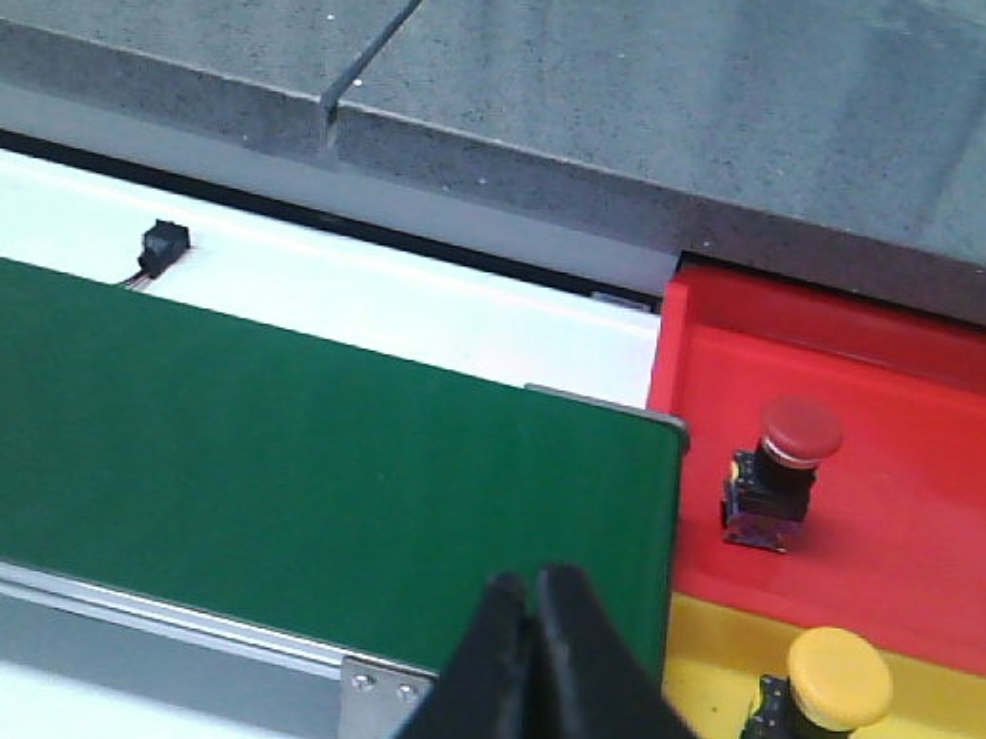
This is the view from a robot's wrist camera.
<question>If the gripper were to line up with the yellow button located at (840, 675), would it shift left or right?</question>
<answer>right</answer>
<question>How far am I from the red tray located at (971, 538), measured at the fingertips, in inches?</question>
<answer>17.7in</answer>
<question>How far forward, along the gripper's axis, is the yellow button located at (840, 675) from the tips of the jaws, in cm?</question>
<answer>18.2cm</answer>
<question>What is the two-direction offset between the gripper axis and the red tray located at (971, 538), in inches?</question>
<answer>right: 9.0in, down: 7.0in</answer>
